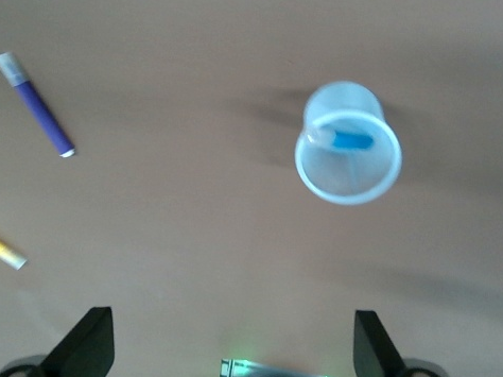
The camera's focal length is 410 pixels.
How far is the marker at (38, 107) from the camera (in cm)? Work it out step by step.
Physical span ~ 13.3 cm
Opposite edges: (1, 54), (71, 155)
Apparent span = sqrt((71 - 1)**2 + (155 - 54)**2) = 123 px
Distance from the camera = focal length * physical span / apparent span = 410 * 13.3 / 123 = 44.3 cm
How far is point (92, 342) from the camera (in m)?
0.132
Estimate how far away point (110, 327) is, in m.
0.149
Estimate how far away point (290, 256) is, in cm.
53.9
